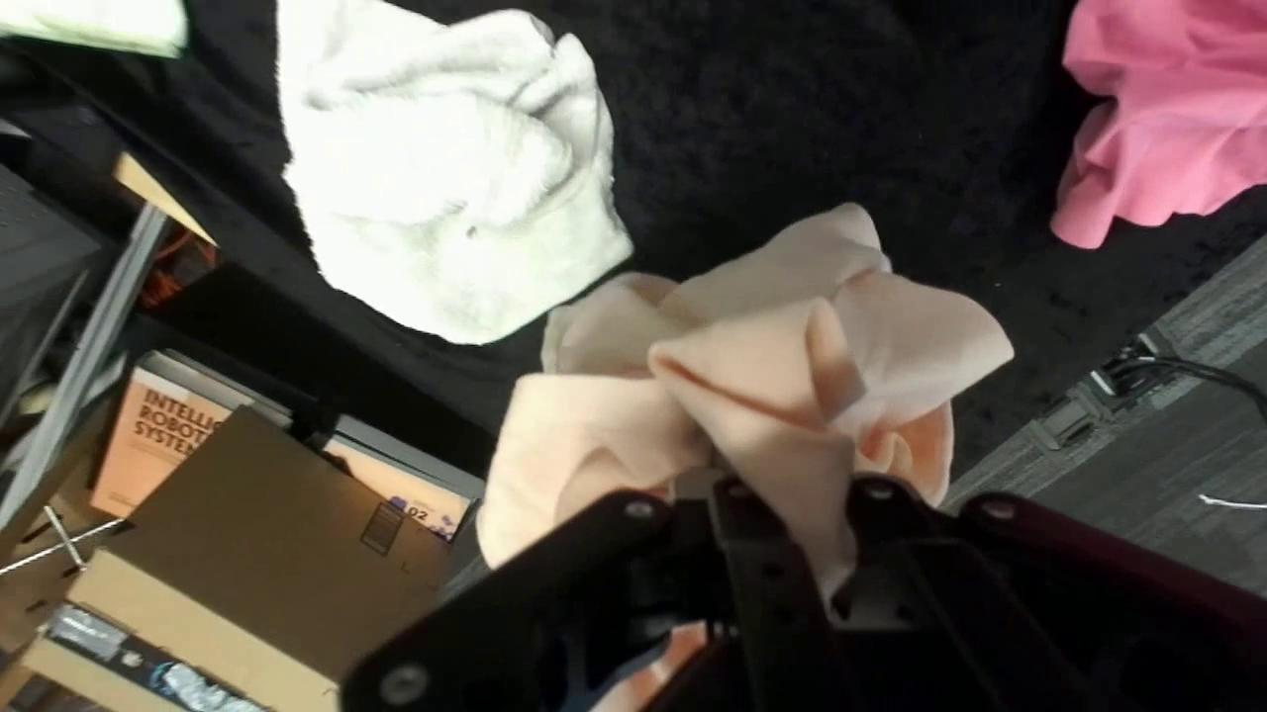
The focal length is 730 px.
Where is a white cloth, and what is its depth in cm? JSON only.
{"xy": [446, 120], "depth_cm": 35.4}
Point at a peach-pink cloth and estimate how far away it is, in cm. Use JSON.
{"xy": [789, 362], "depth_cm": 14.7}
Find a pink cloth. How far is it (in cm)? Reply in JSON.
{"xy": [1168, 55], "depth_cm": 36.8}
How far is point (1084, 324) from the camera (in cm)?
45.7
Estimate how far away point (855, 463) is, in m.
0.142
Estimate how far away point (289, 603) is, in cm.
75.0
